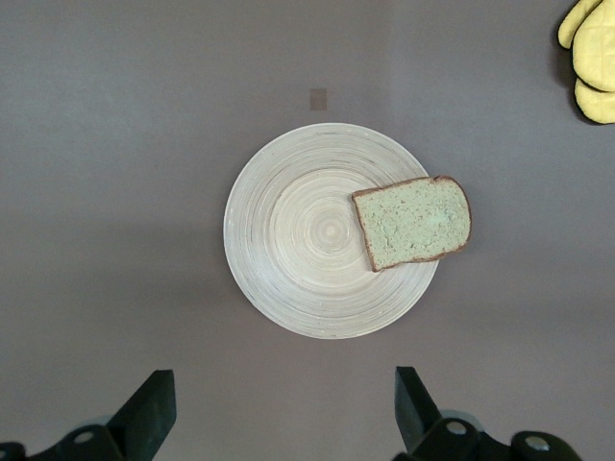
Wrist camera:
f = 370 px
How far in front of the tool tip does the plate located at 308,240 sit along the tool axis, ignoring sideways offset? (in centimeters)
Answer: 38.3
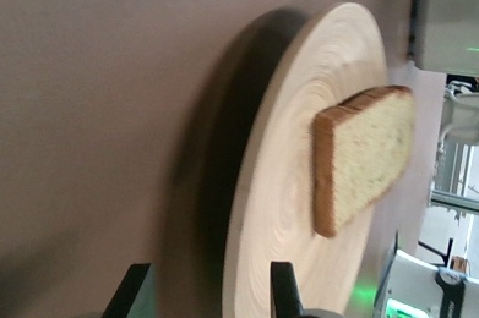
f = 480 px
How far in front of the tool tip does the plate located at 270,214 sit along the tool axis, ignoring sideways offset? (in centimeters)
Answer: 15.5
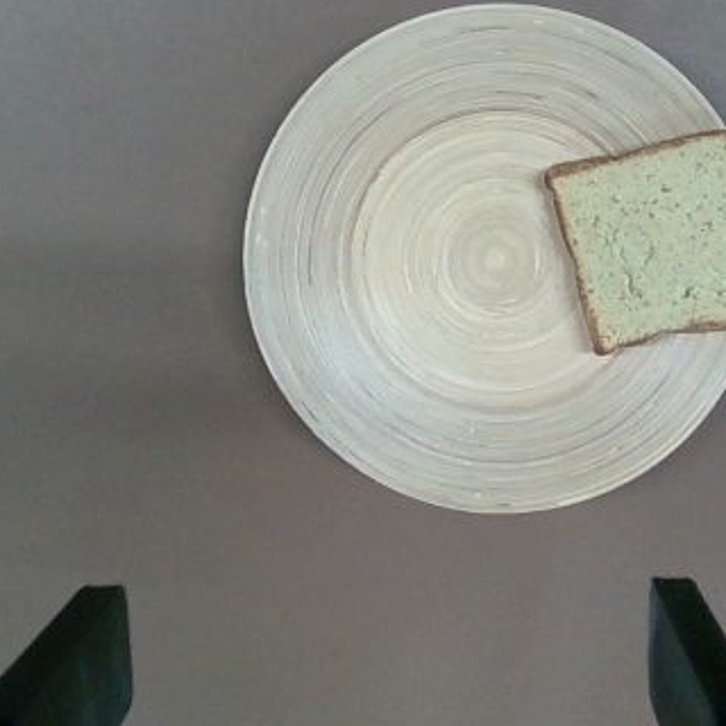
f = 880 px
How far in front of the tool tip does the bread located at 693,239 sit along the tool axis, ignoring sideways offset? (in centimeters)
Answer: 33.3
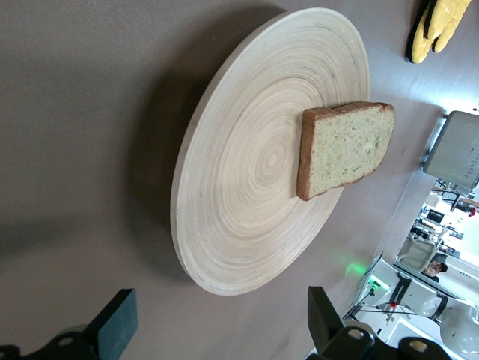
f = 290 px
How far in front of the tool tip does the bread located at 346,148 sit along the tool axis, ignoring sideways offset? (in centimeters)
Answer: 20.6
